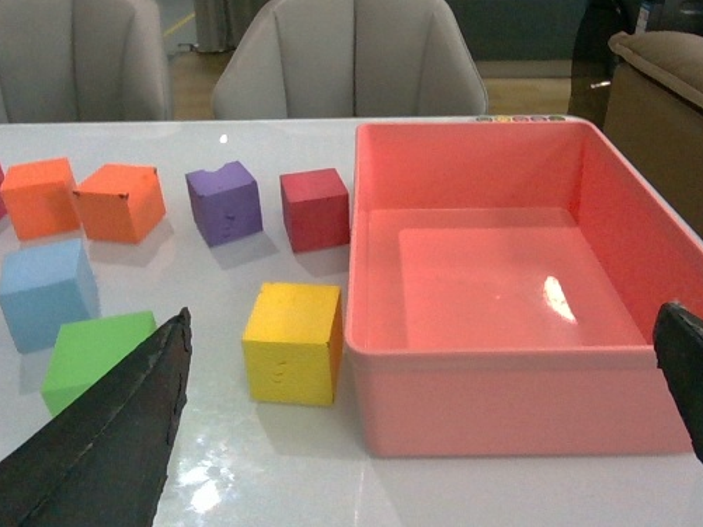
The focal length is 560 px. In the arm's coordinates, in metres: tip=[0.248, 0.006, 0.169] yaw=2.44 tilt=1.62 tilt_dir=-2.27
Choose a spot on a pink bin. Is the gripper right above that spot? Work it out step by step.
Pink bin: pixel (507, 415)
Going straight down, the gripper lands: below the picture
Error right in the picture ≈ 0.077 m
Error up in the picture ≈ 0.158 m
Picture right, in the arm's axes = (cos(yaw), sin(yaw)) = (cos(2.44), sin(2.44)) = (-0.764, 0.645)
Picture up, in the arm's axes = (-sin(yaw), cos(yaw)) = (-0.645, -0.764)
Move = error right × picture right + error up × picture up = 0.077 × (-0.764, 0.645) + 0.158 × (-0.645, -0.764) = (-0.161, -0.071) m
Target = tip + move = (0.248, 0.006) + (-0.161, -0.071) = (0.087, -0.065) m
Distance to move = √((-0.161)² + (-0.071)²) = 0.176 m
Lined up (within 0.02 m)? 0.176 ≥ 0.02, so no
